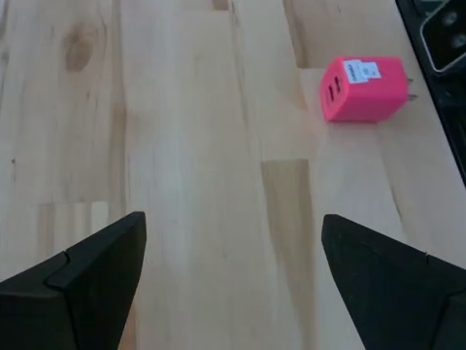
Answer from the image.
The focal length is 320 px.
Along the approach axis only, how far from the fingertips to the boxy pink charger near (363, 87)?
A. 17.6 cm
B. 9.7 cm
B.
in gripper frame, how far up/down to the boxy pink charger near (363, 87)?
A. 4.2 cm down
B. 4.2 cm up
B.
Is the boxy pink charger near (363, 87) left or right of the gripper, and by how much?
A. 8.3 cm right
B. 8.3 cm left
A.
